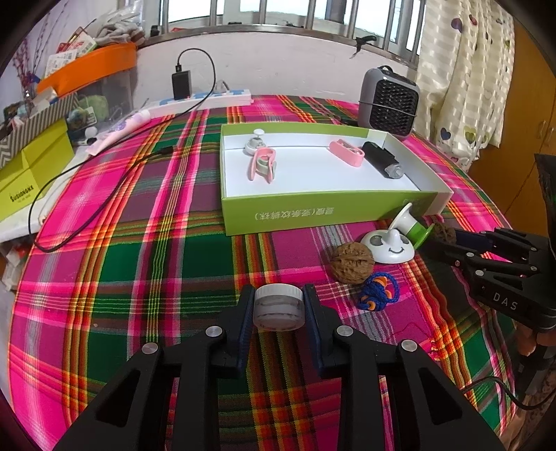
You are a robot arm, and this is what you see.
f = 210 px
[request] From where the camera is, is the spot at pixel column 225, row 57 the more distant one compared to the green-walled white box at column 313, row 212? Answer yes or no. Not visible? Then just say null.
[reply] yes
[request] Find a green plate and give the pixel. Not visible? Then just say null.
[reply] null
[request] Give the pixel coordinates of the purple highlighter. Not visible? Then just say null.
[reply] null
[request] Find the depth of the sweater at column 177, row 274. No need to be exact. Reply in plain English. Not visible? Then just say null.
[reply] null
